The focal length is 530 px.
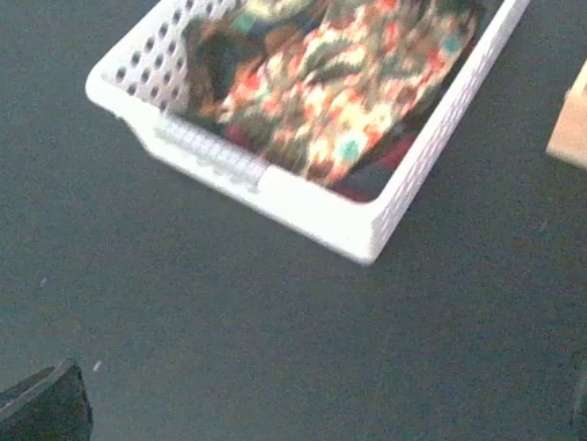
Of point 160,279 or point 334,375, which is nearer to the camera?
point 334,375

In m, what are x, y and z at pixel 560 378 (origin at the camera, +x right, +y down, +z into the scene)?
(0.145, 0.086, 0.282)

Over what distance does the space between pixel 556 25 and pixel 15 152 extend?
0.45 m

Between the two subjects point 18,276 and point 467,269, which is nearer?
point 467,269

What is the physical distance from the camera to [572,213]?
325 millimetres

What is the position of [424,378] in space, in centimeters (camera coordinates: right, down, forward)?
(7.3, 8.8, 29.5)

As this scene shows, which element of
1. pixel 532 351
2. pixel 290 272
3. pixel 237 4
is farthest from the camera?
pixel 237 4

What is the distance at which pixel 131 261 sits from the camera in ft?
1.20

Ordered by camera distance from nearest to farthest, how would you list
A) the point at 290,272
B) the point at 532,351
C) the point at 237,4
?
the point at 532,351 < the point at 290,272 < the point at 237,4

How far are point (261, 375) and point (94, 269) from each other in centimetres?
14.3

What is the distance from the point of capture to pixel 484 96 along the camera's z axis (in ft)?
1.25

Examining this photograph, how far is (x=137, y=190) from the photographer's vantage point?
39.6 centimetres

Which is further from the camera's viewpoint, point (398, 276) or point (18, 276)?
point (18, 276)

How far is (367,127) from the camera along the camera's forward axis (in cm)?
32.2

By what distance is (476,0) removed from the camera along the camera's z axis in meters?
0.36

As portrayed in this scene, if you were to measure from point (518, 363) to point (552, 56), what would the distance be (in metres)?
0.24

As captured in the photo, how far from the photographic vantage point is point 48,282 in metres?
0.37

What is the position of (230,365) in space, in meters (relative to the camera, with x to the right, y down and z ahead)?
(-0.037, 0.087, 0.319)

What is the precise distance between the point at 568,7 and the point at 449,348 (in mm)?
298

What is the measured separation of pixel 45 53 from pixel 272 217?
0.965ft

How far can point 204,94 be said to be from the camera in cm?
37.6

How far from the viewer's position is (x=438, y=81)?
1.103ft
